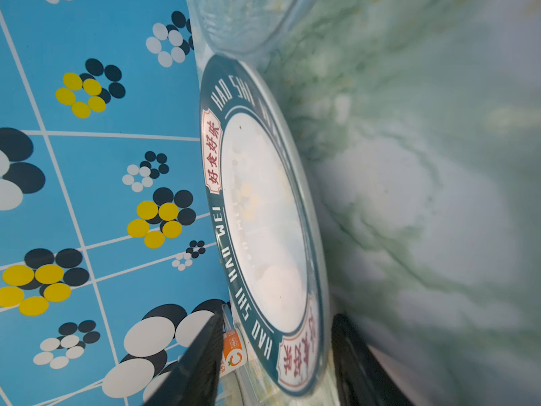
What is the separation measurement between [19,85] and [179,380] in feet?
1.069

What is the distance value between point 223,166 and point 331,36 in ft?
0.377

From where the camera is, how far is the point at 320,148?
8.8cm

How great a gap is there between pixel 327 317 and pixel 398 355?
0.084 feet

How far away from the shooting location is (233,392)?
1.312 feet

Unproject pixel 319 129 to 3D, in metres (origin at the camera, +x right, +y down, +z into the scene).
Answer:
(0.019, -0.026, 0.087)

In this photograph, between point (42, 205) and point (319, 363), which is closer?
point (319, 363)

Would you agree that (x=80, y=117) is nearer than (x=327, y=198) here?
No

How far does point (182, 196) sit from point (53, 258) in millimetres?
172

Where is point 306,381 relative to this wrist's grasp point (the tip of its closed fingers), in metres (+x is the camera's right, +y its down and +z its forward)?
(0.014, 0.022, 0.001)

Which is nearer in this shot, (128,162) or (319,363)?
(319,363)

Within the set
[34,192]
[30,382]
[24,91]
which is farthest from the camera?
[30,382]

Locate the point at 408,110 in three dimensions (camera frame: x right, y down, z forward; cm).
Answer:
(3.5, -2.2, 5.6)

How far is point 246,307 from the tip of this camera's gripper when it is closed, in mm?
90

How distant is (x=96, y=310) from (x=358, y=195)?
1.370 ft

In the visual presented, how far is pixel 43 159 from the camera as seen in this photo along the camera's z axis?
0.844 feet

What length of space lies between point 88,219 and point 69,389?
26.7cm

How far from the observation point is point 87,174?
27.9 centimetres

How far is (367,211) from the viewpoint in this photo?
2.88 inches

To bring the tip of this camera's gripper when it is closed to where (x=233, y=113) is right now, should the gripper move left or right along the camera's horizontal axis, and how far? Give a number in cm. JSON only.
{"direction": "left", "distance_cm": 2.1}

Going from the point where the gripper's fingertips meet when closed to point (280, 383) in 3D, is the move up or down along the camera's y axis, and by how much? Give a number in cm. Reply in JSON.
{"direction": "down", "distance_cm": 4.1}

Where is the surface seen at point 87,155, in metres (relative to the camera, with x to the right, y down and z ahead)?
(-0.220, -0.054, 0.273)

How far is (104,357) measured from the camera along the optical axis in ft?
1.206

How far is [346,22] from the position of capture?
0.067 m

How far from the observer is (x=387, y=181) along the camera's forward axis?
6.5 centimetres

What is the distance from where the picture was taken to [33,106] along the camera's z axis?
240 millimetres

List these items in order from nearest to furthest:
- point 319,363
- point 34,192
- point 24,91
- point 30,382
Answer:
1. point 319,363
2. point 24,91
3. point 34,192
4. point 30,382
